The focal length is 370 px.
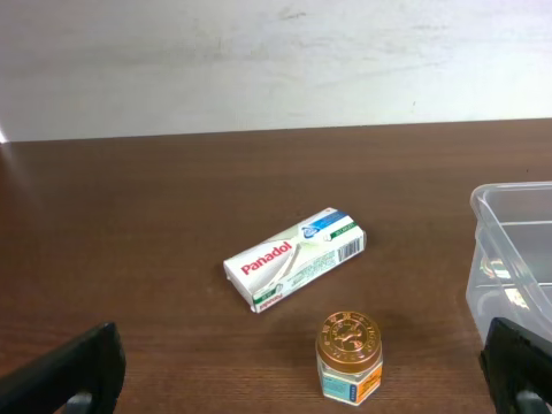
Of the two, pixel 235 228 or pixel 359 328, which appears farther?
pixel 235 228

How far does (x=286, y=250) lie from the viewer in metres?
0.33

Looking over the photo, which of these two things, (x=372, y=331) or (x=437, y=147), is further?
(x=437, y=147)

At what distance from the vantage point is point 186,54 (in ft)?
1.89

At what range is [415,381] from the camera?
246 mm

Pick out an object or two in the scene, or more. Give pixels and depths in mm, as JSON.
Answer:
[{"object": "jar", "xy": [349, 359], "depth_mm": 213}, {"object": "Panadol box", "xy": [296, 259], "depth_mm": 321}]

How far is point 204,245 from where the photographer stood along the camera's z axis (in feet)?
1.29

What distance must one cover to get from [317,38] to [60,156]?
1.450 ft

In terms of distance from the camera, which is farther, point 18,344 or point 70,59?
point 70,59

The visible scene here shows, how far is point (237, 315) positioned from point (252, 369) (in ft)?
0.17

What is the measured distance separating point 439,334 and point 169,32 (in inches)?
21.02

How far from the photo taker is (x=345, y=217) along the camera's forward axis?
1.156 ft

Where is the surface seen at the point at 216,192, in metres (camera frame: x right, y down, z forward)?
(-0.074, -0.018, 0.479)

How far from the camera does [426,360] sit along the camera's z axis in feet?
0.84

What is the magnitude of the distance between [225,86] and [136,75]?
0.459ft

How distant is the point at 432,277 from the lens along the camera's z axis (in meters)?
0.32

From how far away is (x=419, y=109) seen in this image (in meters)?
0.59

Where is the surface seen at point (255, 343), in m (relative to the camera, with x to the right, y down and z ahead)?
(-0.015, 0.104, 0.288)
